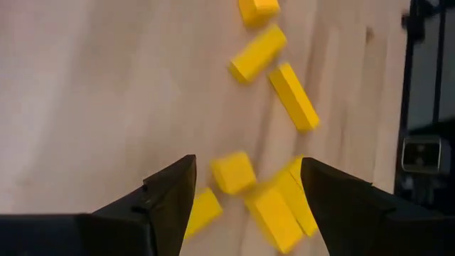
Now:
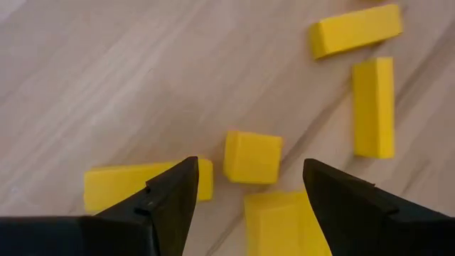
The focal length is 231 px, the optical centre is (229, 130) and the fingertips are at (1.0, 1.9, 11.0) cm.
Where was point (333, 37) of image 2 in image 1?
[245, 67]
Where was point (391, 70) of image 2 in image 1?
[292, 71]
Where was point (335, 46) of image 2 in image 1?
[248, 72]
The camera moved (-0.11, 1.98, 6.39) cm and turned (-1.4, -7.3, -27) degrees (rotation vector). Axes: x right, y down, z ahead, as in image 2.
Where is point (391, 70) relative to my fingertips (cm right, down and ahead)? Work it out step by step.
In image 1: (292, 71)
Lens distortion: small
Without the rotation = (292, 71) rotated by (1.4, 7.3, 27) degrees = (347, 106)
Parallax in x = 347 - 391 = -44 px
Pixels from centre = 347 - 229 = 118 px
Depth = (focal length · move right - pixels from centre · move ahead) / parallax = (231 · (-0.11) - 118 · 6.39) / (-44) = (-25.41 - 754.02) / (-44) = -779.43 / (-44) = 17.7 cm
Right of the camera ≈ 12.6 cm
Down from the camera ≈ -4.7 cm
Offset = (right, down, depth) - fingertips = (12.6, -4.7, 17.7) - (1.0, 1.9, 11.0) = (11.6, -6.6, 6.7) cm
Between the fingers? no
